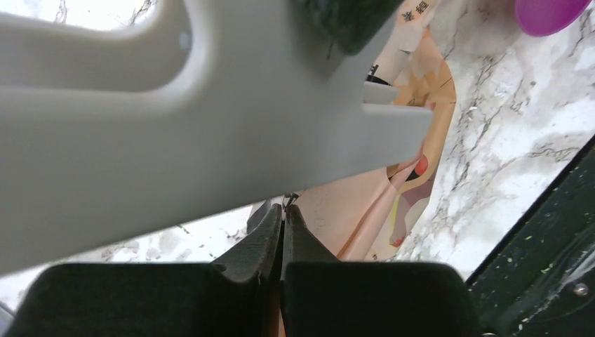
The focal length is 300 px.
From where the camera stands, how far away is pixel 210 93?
0.126ft

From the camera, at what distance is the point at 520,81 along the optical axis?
271 mm

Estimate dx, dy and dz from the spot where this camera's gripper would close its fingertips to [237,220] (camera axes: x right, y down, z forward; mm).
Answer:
(-59, 33, 171)

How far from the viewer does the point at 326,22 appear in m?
0.040

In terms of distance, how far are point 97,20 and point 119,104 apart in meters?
0.370

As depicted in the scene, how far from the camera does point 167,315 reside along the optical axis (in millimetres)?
31

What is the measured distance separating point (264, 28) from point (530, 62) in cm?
32.1

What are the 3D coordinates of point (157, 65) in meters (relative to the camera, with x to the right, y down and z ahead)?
(-0.021, -0.015, 0.044)

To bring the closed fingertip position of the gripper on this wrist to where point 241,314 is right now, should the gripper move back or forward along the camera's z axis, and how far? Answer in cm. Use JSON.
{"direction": "back", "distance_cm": 9.8}

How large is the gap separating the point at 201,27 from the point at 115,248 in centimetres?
38.1

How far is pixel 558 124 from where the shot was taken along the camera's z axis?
271 mm

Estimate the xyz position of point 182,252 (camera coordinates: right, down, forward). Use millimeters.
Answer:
(-130, 88, 332)

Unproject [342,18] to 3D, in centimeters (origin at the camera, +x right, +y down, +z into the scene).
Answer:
(0.5, -2.0, 4.0)

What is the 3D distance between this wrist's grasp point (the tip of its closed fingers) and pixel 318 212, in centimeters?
1.7

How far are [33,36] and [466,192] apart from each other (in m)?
0.318

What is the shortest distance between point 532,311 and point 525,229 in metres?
0.082

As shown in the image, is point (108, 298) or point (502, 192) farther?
point (502, 192)

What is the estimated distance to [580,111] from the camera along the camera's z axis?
268 millimetres

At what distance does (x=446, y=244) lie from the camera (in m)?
0.296

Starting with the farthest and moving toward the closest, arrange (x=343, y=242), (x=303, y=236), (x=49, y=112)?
1. (x=343, y=242)
2. (x=303, y=236)
3. (x=49, y=112)

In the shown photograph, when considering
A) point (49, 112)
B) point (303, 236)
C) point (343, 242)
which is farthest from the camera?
point (343, 242)

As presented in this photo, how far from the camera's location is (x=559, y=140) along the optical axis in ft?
0.894

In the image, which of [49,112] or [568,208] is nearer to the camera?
[49,112]

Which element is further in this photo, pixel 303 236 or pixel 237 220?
pixel 237 220

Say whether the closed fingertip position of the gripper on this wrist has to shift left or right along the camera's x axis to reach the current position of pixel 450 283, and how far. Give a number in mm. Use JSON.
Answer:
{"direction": "right", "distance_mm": 24}

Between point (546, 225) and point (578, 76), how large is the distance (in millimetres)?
136

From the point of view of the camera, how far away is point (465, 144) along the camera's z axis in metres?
0.283
